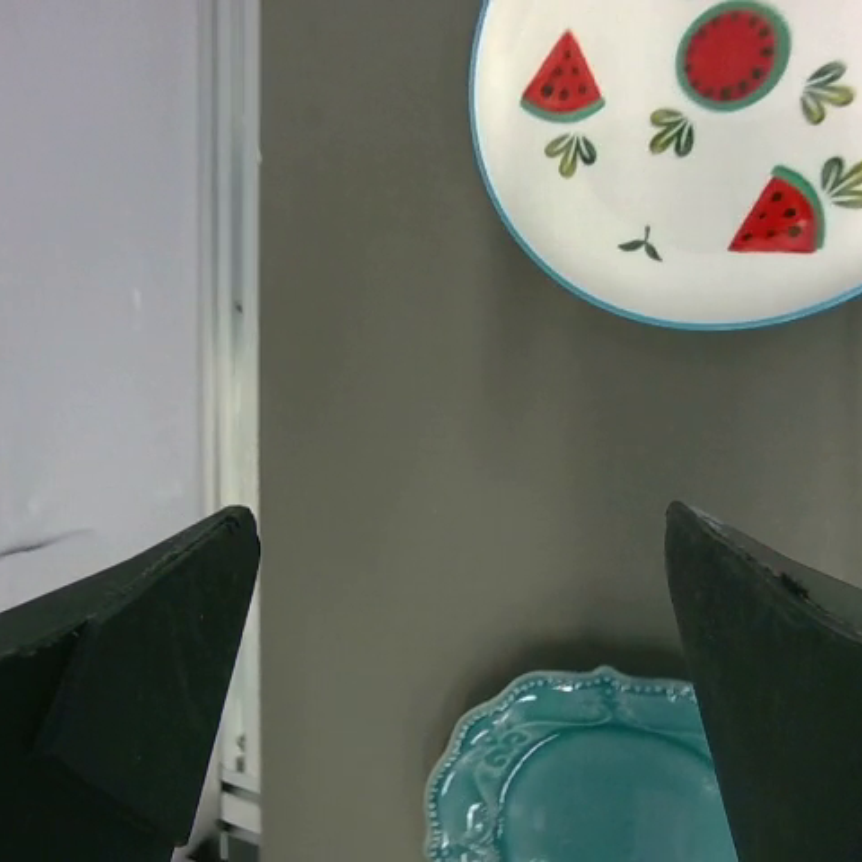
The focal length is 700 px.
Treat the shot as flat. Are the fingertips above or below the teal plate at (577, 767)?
above
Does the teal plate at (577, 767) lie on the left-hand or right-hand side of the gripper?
right
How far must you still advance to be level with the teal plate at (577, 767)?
around 12 mm
